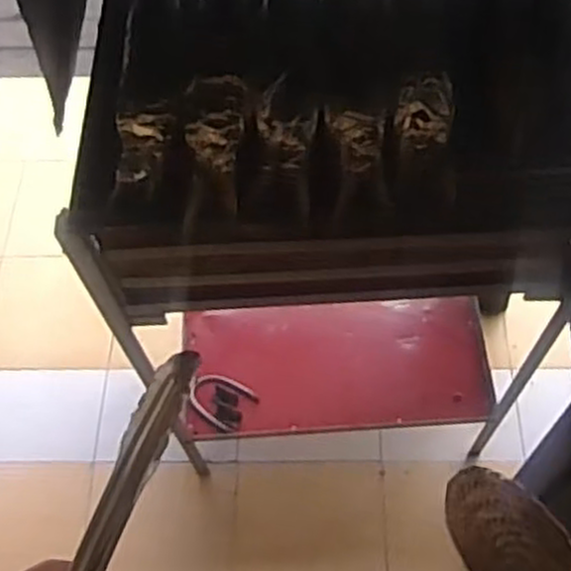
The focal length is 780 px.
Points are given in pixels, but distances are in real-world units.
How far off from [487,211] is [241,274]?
0.941 ft

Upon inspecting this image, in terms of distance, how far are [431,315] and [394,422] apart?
23.0cm

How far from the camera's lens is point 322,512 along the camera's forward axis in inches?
62.50

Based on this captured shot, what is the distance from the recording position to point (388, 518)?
1.57 m

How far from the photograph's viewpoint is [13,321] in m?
1.84

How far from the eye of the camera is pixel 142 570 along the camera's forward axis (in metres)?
1.47

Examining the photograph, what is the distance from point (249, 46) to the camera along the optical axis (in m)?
0.89

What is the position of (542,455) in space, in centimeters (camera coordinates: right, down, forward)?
(38.9, 25.7, 116.8)

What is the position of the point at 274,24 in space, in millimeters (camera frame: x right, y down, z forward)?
(-13, -303, 899)

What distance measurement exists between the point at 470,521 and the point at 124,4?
27.56 inches

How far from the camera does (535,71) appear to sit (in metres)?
0.80

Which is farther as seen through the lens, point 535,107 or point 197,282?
point 197,282

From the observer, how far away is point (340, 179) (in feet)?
2.58

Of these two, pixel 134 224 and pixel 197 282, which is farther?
pixel 197 282

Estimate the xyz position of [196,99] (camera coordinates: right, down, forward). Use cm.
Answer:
(-9.3, -19.7, 82.2)

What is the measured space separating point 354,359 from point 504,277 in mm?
578

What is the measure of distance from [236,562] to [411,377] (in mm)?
500

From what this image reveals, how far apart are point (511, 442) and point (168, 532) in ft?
2.32

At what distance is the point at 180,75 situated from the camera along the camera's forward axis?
0.87 metres

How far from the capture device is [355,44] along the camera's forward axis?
35.34 inches
